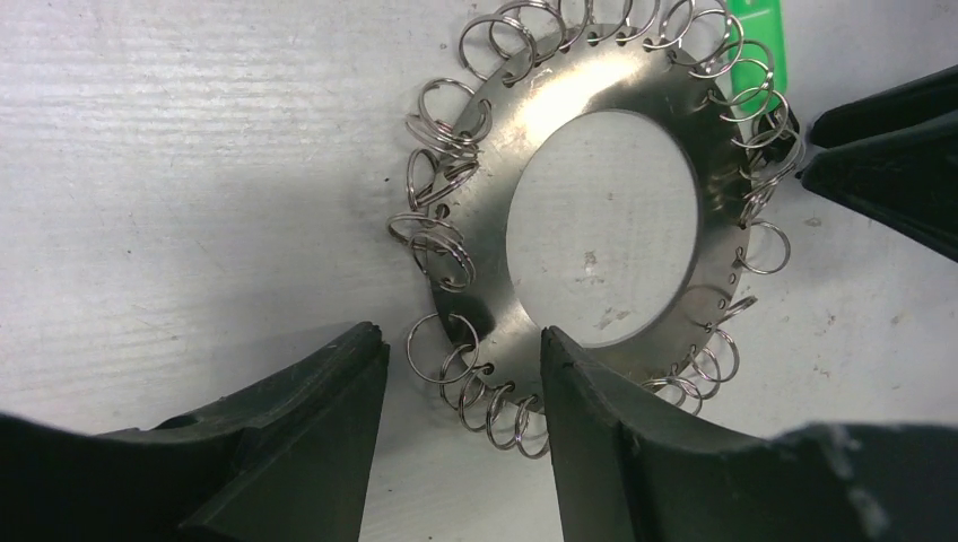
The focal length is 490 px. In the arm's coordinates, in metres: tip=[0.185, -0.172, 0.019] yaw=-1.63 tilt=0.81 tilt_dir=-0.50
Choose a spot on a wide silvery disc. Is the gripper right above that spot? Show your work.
Wide silvery disc: at (542, 124)
Spot straight below the gripper: (446, 323)
Error right in the image ≈ 0.033 m
Error up in the image ≈ 0.064 m
Image right, in the arm's axes = (cos(yaw), sin(yaw)) = (cos(-1.63), sin(-1.63)) = (-0.059, -0.998)
Image up, in the arm's axes = (-sin(yaw), cos(yaw)) = (0.998, -0.059)
Move = error right * image right + error up * image up = 0.033 * (-0.059, -0.998) + 0.064 * (0.998, -0.059) = (0.062, -0.037) m
Goal = tip + move = (0.185, -0.172) + (0.062, -0.037) = (0.247, -0.209) m
Distance to move = sqrt(0.062^2 + (-0.037)^2) = 0.072 m
Lined up (within 0.02 m)? 0.072 >= 0.02, so no
